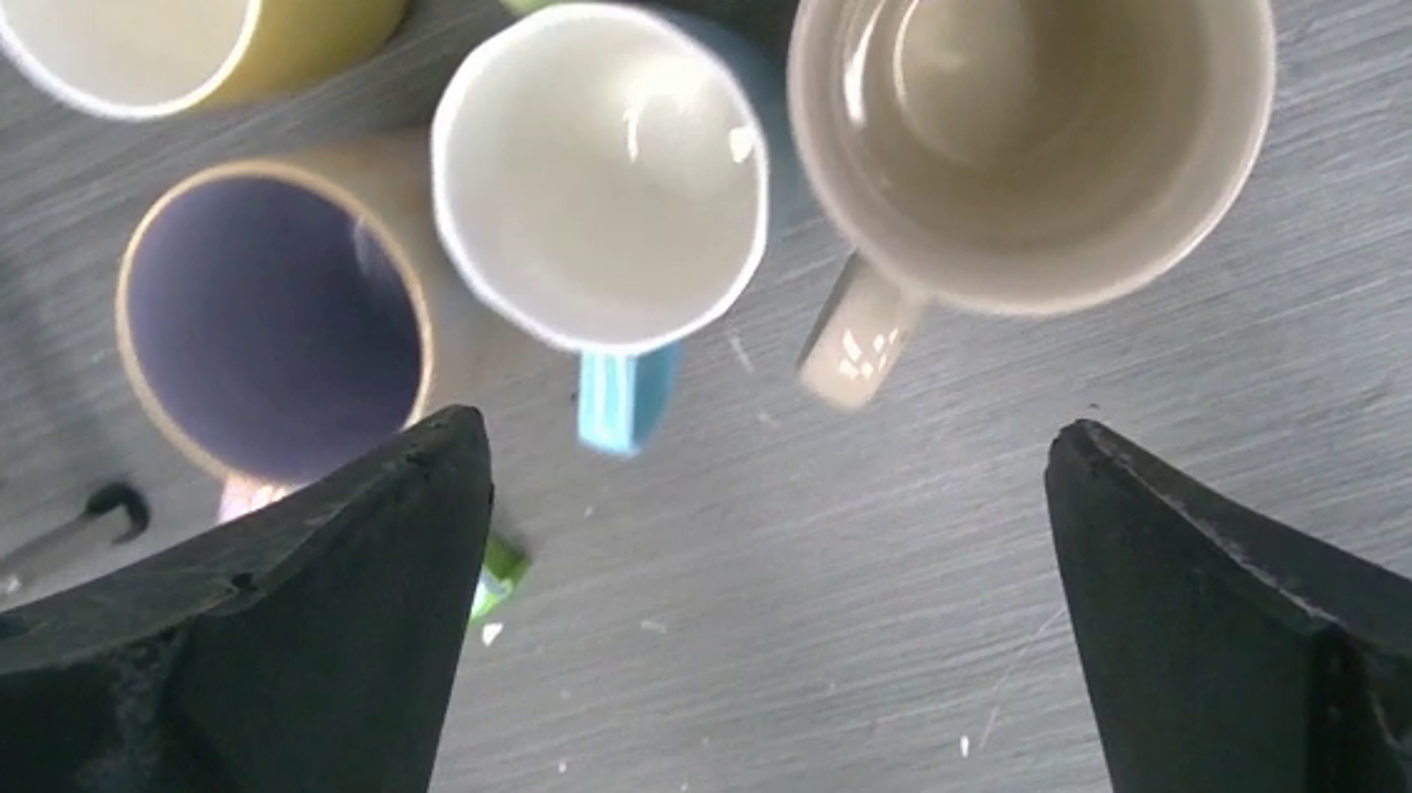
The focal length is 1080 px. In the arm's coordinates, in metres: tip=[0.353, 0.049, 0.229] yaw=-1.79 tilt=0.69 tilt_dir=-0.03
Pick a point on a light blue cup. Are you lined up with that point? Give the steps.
Light blue cup: pixel (612, 145)
Going straight down, the gripper lands at: (837, 307)
Offset right in the image ≈ -0.063 m
Offset up in the image ≈ 0.033 m
Image right, in the arm's axes = (cos(yaw), sin(yaw)) = (cos(-1.79), sin(-1.79)) = (-0.217, -0.976)
Image up, in the arm's axes = (-sin(yaw), cos(yaw)) = (0.976, -0.217)
Move = offset right × image right + offset up × image up = -0.063 × (-0.217, -0.976) + 0.033 × (0.976, -0.217) = (0.046, 0.054) m
New position = tip + move = (0.353, 0.049) + (0.046, 0.054) = (0.399, 0.103) m
Length of the move = √(0.046² + 0.054²) = 0.071 m
Lined up (within 0.02 m)? 0.071 ≥ 0.02, so no
